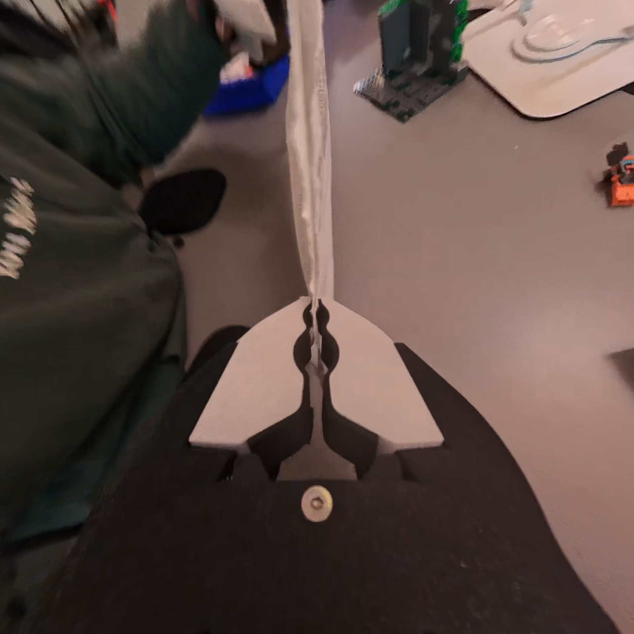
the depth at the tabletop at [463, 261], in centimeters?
About 26.1 centimeters.
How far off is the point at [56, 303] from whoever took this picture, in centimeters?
About 23.4 centimeters.
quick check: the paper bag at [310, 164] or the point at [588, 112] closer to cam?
The closer one is the paper bag at [310, 164].
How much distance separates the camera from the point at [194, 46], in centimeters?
31.9 centimeters or so.
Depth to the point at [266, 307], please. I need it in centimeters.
Estimated at 32.2 centimeters.
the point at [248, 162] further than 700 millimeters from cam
No
